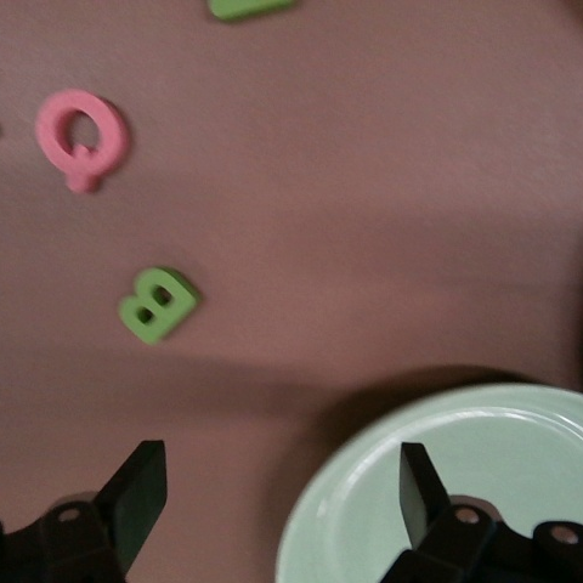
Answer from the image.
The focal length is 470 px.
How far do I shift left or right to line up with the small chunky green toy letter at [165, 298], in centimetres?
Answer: Left by 5.4 centimetres.
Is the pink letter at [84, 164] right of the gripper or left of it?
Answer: Left.
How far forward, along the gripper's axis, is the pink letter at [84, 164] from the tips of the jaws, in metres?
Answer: Approximately 0.034 metres.
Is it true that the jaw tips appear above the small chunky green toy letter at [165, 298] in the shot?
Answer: No.
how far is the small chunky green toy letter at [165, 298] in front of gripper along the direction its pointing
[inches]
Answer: Approximately 1.9 inches.
